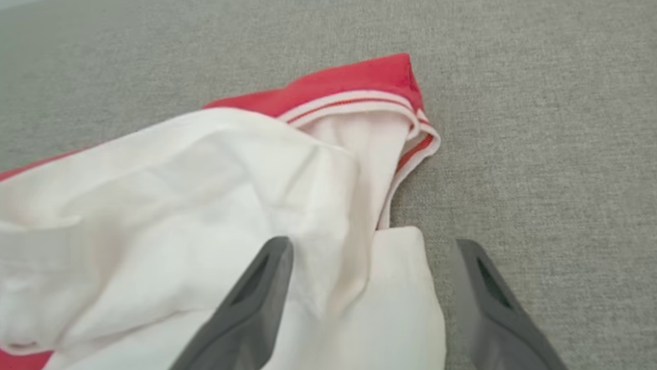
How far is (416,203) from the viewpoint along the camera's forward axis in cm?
15.1

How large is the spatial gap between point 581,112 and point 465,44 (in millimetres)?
64

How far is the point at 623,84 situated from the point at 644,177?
0.047 metres

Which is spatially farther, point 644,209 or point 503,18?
point 503,18

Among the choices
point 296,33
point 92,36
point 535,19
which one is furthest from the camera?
point 92,36

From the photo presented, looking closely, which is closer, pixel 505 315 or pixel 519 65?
pixel 505 315

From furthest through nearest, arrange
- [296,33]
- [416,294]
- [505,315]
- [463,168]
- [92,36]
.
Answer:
[92,36] > [296,33] > [463,168] > [416,294] > [505,315]

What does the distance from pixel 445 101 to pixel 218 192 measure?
0.335 feet

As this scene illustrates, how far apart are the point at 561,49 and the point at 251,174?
5.99 inches

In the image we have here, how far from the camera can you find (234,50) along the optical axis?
0.229 meters

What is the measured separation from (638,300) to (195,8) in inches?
10.86

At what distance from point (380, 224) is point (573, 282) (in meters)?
0.065

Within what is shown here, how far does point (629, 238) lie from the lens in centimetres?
12.7

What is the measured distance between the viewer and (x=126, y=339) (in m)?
0.131

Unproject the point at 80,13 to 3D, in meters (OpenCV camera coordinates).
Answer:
(-0.175, -0.121, 0.308)

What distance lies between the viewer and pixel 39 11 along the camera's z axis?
33.2 centimetres

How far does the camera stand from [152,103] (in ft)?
0.713

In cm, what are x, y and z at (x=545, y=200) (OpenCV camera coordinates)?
(7.7, 0.6, 14.0)

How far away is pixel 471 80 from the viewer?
0.178 m

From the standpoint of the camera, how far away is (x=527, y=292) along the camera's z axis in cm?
12.6

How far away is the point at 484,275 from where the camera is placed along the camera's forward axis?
0.289 ft

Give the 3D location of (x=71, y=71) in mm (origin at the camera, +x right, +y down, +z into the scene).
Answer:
(-149, -66, 256)

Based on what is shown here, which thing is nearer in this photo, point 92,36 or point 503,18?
point 503,18
